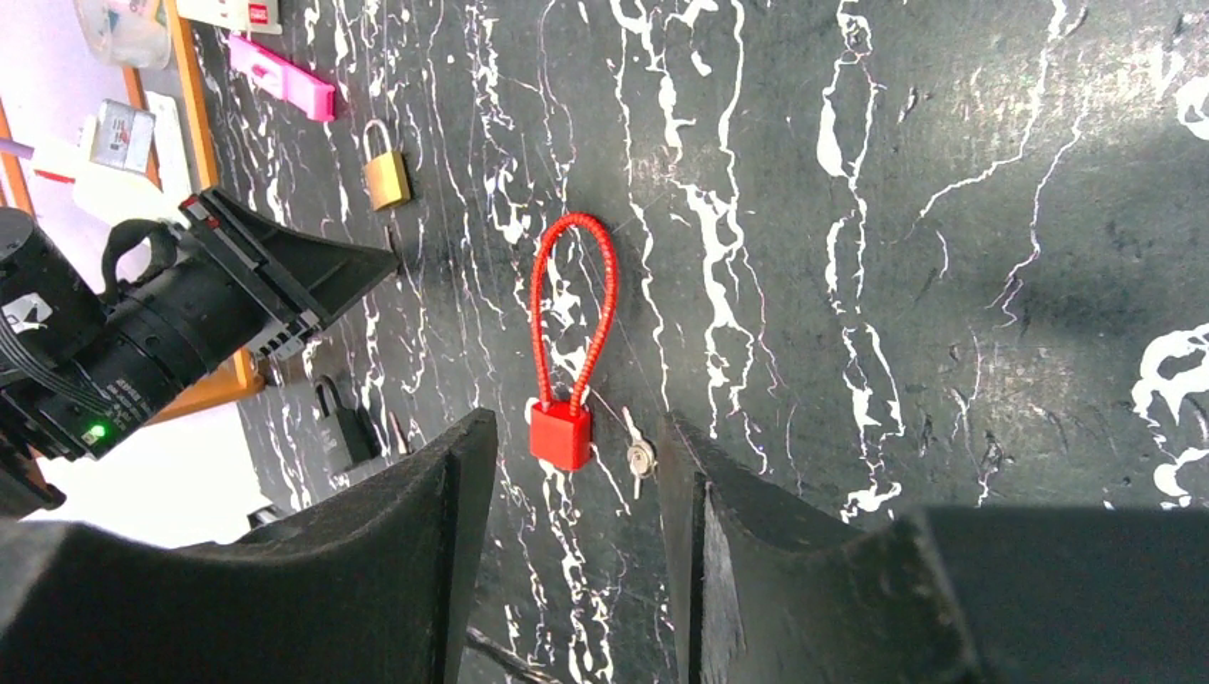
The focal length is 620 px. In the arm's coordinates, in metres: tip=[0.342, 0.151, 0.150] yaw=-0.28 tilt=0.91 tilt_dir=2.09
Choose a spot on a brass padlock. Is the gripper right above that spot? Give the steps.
Brass padlock: pixel (384, 170)
Going straight down, the gripper lands at: (813, 320)
Gap right in the picture ≈ -0.286 m
Gap up in the picture ≈ 0.056 m
Picture right, in the arm's axes = (cos(yaw), sin(yaw)) = (cos(-0.28), sin(-0.28)) = (0.961, -0.276)
Picture up, in the arm's axes = (-sin(yaw), cos(yaw)) = (0.276, 0.961)
Move = gap right · picture right + gap up · picture up = -0.286 · (0.961, -0.276) + 0.056 · (0.276, 0.961) = (-0.259, 0.133) m
Goal = tip + move = (0.342, 0.151) + (-0.259, 0.133) = (0.083, 0.284) m
Distance to move = √((-0.259)² + 0.133²) = 0.291 m
Lined up (within 0.02 m)? 0.291 ≥ 0.02, so no
